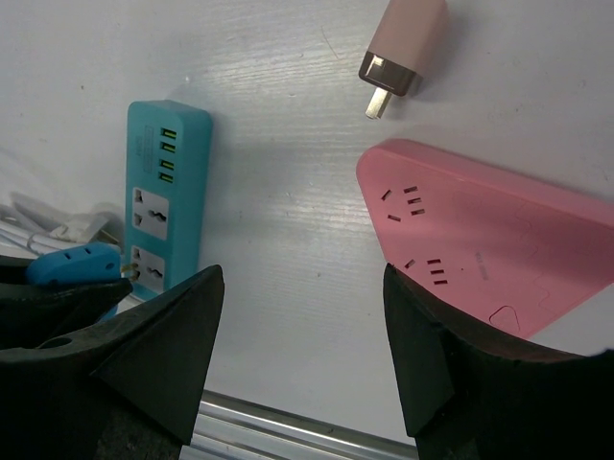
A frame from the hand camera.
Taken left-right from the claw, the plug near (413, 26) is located 1.9 inches to the right.
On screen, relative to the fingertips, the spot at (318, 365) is lower.
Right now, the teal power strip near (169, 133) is 6.3 inches from the gripper tips.
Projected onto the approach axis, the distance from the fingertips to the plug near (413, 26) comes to 3.8 inches.
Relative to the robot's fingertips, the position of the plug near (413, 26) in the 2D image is higher.
